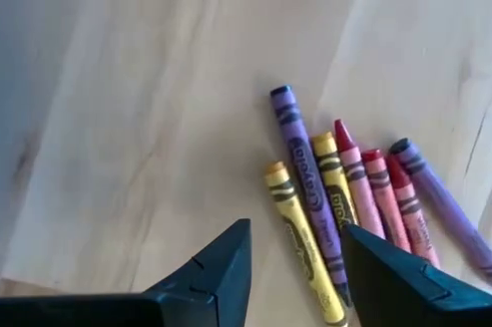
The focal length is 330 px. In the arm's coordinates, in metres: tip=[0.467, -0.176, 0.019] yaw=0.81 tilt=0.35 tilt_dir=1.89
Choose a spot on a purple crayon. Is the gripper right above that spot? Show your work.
Purple crayon: pixel (282, 96)
Spot straight below the gripper: (293, 225)
Offset right in the picture ≈ -0.005 m
Offset up in the picture ≈ 0.049 m
Picture right, in the arm's axes = (cos(yaw), sin(yaw)) = (cos(0.81), sin(0.81)) = (0.689, 0.724)
Picture up, in the arm's axes = (-sin(yaw), cos(yaw)) = (-0.724, 0.689)
Move = offset right × picture right + offset up × picture up = -0.005 × (0.689, 0.724) + 0.049 × (-0.724, 0.689) = (-0.039, 0.030) m
New position = tip + move = (0.467, -0.176) + (-0.039, 0.030) = (0.428, -0.146) m
Length of the move = √((-0.039)² + 0.030²) = 0.049 m
Lined up (within 0.02 m)? 0.049 ≥ 0.02, so no
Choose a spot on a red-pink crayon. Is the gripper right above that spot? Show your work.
Red-pink crayon: pixel (409, 204)
Spot straight below the gripper: (293, 225)
Offset right in the picture ≈ 0.048 m
Offset up in the picture ≈ 0.007 m
Picture right, in the arm's axes = (cos(yaw), sin(yaw)) = (cos(0.81), sin(0.81)) = (0.689, 0.724)
Picture up, in the arm's axes = (-sin(yaw), cos(yaw)) = (-0.724, 0.689)
Move = offset right × picture right + offset up × picture up = 0.048 × (0.689, 0.724) + 0.007 × (-0.724, 0.689) = (0.028, 0.040) m
New position = tip + move = (0.467, -0.176) + (0.028, 0.040) = (0.495, -0.136) m
Length of the move = √(0.028² + 0.040²) = 0.049 m
Lined up (within 0.02 m)? 0.049 ≥ 0.02, so no
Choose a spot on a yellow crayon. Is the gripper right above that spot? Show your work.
Yellow crayon: pixel (278, 178)
Spot straight below the gripper: (293, 225)
Offset right in the picture ≈ -0.006 m
Offset up in the picture ≈ 0.018 m
Picture right, in the arm's axes = (cos(yaw), sin(yaw)) = (cos(0.81), sin(0.81)) = (0.689, 0.724)
Picture up, in the arm's axes = (-sin(yaw), cos(yaw)) = (-0.724, 0.689)
Move = offset right × picture right + offset up × picture up = -0.006 × (0.689, 0.724) + 0.018 × (-0.724, 0.689) = (-0.017, 0.008) m
New position = tip + move = (0.467, -0.176) + (-0.017, 0.008) = (0.450, -0.168) m
Length of the move = √((-0.017)² + 0.008²) = 0.019 m
Lined up (within 0.02 m)? 0.019 < 0.02, so yes
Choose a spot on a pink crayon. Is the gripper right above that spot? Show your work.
Pink crayon: pixel (349, 150)
Spot straight below the gripper: (293, 225)
Offset right in the picture ≈ 0.023 m
Offset up in the picture ≈ 0.030 m
Picture right, in the arm's axes = (cos(yaw), sin(yaw)) = (cos(0.81), sin(0.81)) = (0.689, 0.724)
Picture up, in the arm's axes = (-sin(yaw), cos(yaw)) = (-0.724, 0.689)
Move = offset right × picture right + offset up × picture up = 0.023 × (0.689, 0.724) + 0.030 × (-0.724, 0.689) = (-0.006, 0.037) m
New position = tip + move = (0.467, -0.176) + (-0.006, 0.037) = (0.461, -0.139) m
Length of the move = √((-0.006)² + 0.037²) = 0.037 m
Lined up (within 0.02 m)? 0.037 ≥ 0.02, so no
